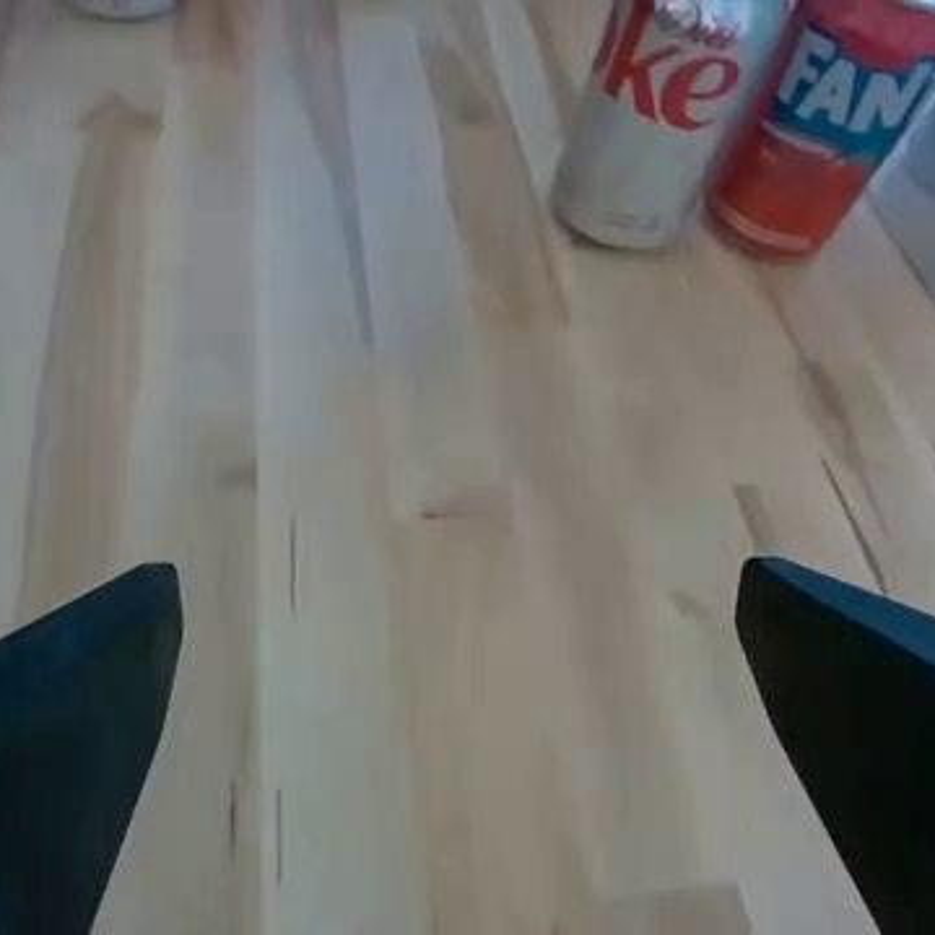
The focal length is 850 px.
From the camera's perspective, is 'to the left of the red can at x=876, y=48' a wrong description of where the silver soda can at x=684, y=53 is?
no
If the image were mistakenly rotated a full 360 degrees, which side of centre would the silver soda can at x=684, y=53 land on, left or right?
right
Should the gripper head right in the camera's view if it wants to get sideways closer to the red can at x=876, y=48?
yes
